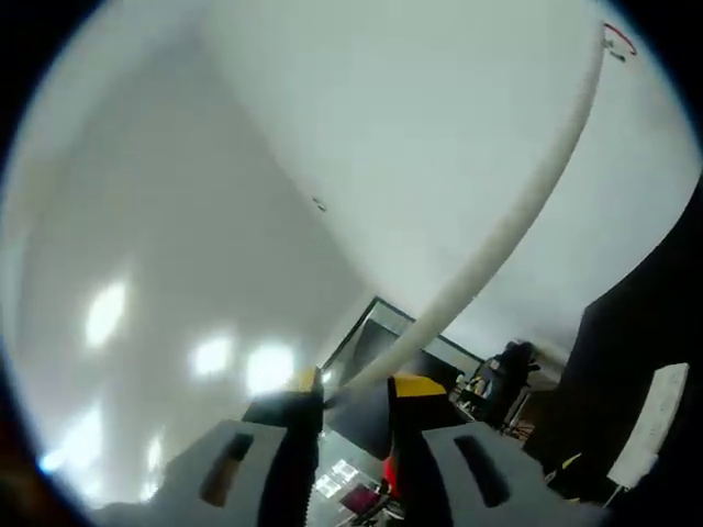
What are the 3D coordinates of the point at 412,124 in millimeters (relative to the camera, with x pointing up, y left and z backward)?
(397, -165, -550)

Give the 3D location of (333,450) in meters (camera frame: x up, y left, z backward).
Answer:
(-2.585, 0.282, -2.488)

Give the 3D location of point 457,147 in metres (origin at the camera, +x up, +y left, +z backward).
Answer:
(0.317, -0.278, -0.520)

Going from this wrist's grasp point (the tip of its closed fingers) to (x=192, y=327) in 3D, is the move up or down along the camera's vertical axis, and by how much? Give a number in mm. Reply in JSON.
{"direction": "down", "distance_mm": 400}

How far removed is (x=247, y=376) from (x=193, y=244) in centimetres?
141.2

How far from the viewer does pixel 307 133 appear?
0.900 meters

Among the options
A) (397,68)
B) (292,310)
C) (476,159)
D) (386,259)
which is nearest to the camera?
(397,68)

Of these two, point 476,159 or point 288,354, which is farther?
point 288,354

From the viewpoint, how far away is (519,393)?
103.2 centimetres

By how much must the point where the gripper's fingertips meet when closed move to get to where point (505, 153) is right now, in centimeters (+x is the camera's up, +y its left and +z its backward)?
(32.9, -35.6, -29.7)

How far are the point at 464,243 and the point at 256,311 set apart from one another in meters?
1.599

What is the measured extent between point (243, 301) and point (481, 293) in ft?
5.353

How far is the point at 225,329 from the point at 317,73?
178.3 centimetres

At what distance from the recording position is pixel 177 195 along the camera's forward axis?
1.011 metres

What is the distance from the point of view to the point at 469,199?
65.8 cm

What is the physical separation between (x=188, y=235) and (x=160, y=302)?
1.651 ft

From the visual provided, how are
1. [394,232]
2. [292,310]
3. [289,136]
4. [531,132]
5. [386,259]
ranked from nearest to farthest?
[531,132] → [289,136] → [394,232] → [386,259] → [292,310]

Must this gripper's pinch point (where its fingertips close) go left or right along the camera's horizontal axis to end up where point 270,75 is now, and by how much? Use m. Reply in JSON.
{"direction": "left", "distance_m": 0.336}

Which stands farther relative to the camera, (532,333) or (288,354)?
(288,354)

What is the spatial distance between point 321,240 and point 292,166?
0.798m

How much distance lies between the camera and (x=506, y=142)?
1.303 ft

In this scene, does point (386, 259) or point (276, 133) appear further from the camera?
point (386, 259)

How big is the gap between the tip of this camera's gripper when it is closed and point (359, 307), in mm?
2756

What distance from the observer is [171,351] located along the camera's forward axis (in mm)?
1283

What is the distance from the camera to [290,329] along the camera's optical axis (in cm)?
212.1

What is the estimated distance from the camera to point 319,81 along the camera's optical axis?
57.6cm

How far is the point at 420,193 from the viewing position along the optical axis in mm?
813
